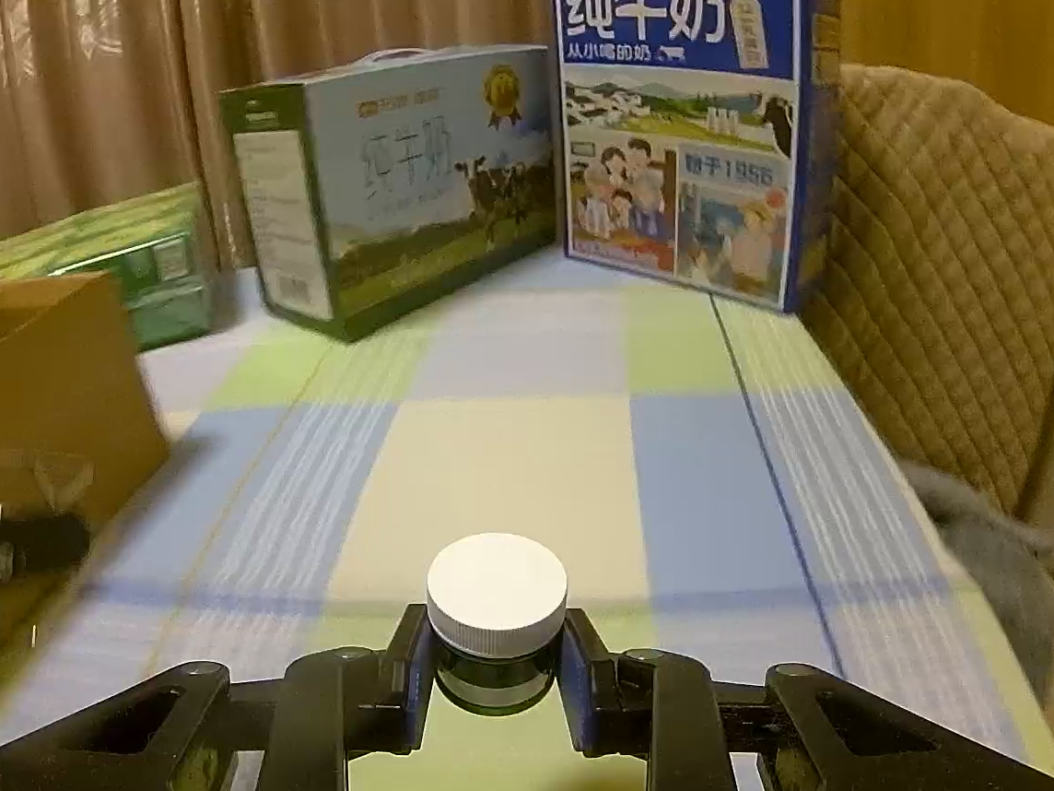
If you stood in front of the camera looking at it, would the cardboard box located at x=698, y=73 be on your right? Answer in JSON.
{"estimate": "no"}
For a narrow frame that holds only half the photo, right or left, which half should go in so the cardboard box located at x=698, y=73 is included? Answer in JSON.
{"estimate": "right"}
